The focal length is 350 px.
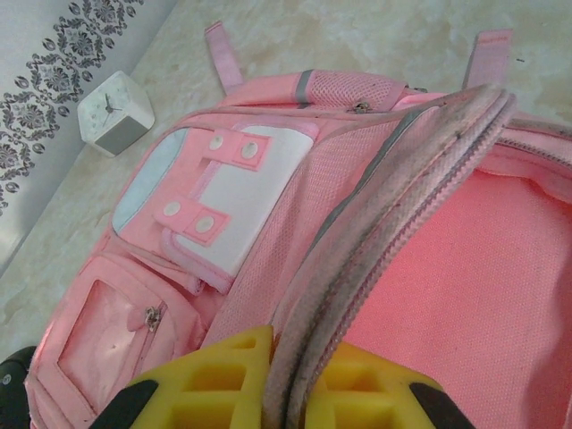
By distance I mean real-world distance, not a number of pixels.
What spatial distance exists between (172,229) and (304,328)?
0.19 m

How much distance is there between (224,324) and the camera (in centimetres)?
19.1

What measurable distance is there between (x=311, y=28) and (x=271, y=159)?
0.858ft

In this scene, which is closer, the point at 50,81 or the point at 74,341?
the point at 74,341

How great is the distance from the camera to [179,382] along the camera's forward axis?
0.209 feet

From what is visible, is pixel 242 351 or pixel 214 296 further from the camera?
pixel 214 296

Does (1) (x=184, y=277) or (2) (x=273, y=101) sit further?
(2) (x=273, y=101)

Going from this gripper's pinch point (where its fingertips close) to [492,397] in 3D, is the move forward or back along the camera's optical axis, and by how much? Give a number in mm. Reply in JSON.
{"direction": "forward", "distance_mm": 40}

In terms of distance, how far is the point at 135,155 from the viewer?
44.2 cm

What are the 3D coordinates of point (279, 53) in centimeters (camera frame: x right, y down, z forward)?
(-0.1, -19.4, 41.3)

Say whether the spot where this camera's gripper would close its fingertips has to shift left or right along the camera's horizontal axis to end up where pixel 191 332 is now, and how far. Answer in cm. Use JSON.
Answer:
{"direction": "left", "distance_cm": 5.2}

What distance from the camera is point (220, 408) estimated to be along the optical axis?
59 millimetres

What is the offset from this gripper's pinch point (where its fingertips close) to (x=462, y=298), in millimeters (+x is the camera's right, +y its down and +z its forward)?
(78, 1, 58)

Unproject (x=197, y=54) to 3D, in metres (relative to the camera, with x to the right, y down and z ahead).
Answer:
(-0.112, -0.222, 0.475)

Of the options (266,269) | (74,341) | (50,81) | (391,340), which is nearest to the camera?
(391,340)

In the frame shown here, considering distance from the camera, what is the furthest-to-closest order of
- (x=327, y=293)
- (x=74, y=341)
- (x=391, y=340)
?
(x=74, y=341)
(x=391, y=340)
(x=327, y=293)

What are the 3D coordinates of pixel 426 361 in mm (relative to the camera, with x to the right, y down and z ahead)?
(62, 61, 149)

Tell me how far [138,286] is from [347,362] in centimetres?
20.4

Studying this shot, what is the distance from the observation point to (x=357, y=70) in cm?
35.8

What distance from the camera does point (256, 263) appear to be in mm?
196

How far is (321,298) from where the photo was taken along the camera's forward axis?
0.223 feet

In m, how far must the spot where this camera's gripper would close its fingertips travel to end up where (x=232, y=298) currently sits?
0.10

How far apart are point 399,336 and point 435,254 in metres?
0.04

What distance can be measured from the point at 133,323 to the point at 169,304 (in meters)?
0.04

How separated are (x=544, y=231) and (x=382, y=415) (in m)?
0.12

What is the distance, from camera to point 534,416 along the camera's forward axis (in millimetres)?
127

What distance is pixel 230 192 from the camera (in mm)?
232
